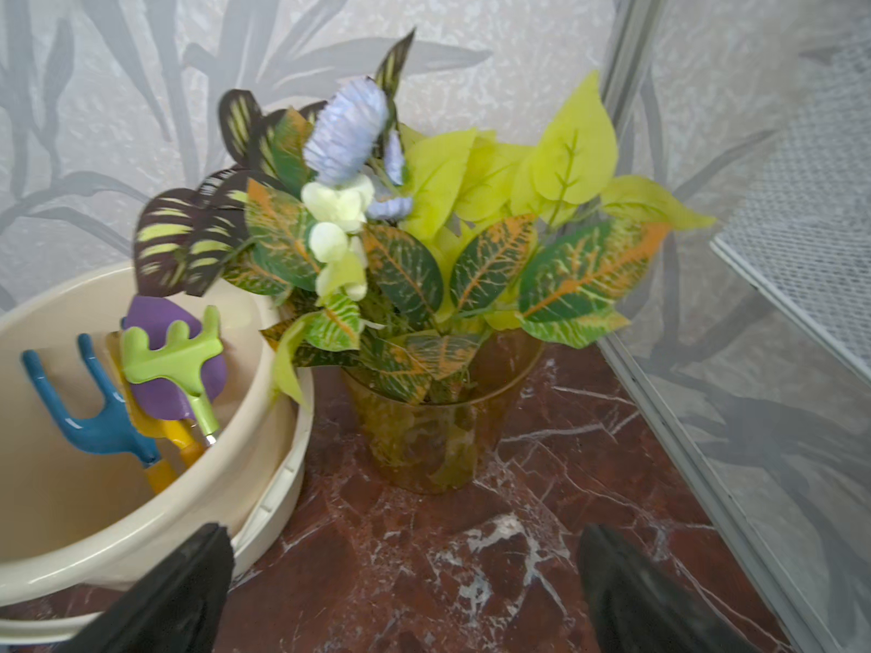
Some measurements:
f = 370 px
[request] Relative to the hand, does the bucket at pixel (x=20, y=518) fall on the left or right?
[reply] left
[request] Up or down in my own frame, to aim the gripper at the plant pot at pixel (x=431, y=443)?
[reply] down
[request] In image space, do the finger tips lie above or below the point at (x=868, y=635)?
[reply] above
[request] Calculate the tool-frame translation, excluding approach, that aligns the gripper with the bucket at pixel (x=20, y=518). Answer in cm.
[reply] 24.2 to the left, 11.5 down
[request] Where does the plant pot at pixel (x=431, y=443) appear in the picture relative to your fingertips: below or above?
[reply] above
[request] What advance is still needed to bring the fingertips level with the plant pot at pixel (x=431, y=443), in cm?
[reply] 14.4
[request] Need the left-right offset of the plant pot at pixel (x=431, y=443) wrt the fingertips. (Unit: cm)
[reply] 1.9 to the right
